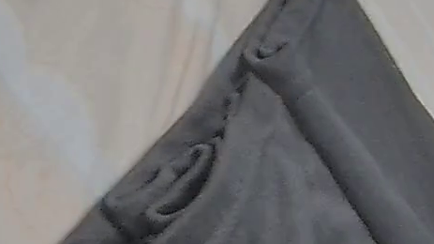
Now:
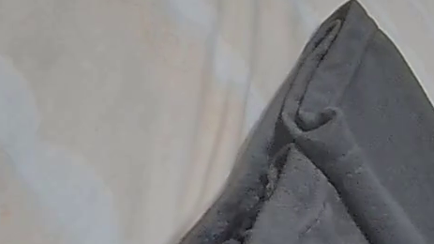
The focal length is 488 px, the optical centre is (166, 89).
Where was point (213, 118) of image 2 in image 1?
[181, 51]
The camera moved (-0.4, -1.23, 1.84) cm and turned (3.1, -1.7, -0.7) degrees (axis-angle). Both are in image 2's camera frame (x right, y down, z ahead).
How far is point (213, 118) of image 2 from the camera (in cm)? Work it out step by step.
In image 1: (181, 51)
Lens distortion: small
Corrected for the turn = (181, 51) rotated by (-3.1, 1.7, 0.7) degrees = (196, 78)
Shift in y = 78 - 118 = -40 px
Pixels from centre = 78 - 89 = -11 px
Depth = (focal length × move down - pixels from centre × move ahead) / shift = (488 × (-1.23) - (-11) × 1.84) / (-40) = (-600.24 - (-20.24)) / (-40) = -580 / (-40) = 14.5 cm
